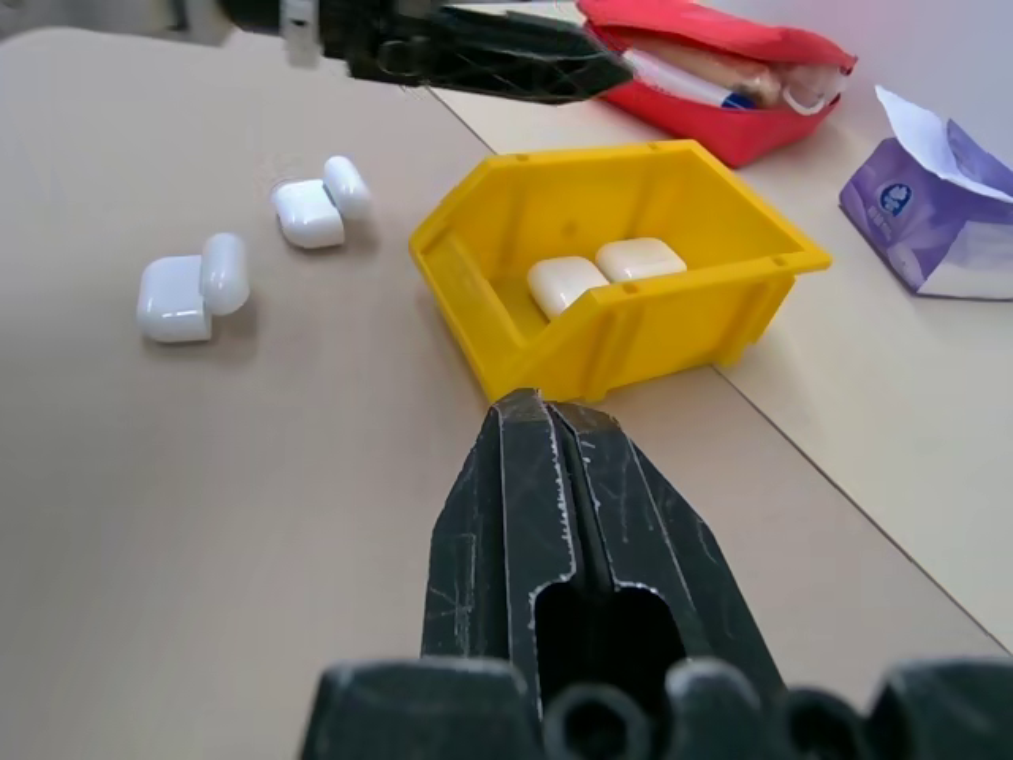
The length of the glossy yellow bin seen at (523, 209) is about 19.4 centimetres.
